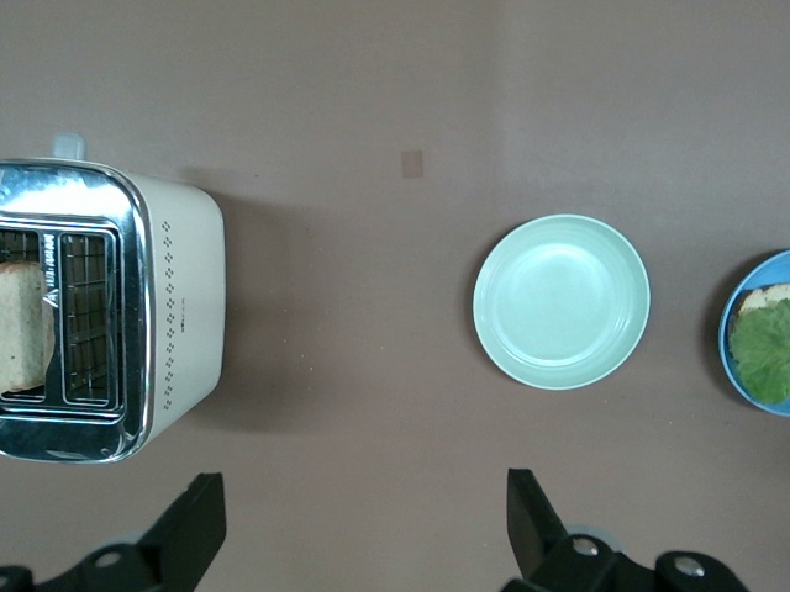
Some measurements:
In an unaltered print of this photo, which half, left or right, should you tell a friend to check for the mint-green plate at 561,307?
right

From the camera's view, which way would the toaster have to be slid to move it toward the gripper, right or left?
right

